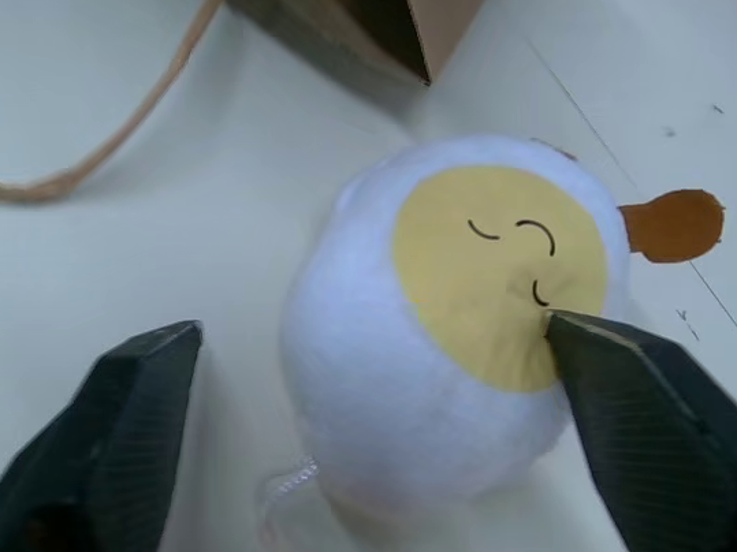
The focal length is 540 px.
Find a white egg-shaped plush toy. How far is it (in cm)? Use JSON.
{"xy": [430, 396], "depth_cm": 9.0}
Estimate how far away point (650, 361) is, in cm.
7.3
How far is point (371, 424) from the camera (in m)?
0.092
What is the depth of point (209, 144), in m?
0.128
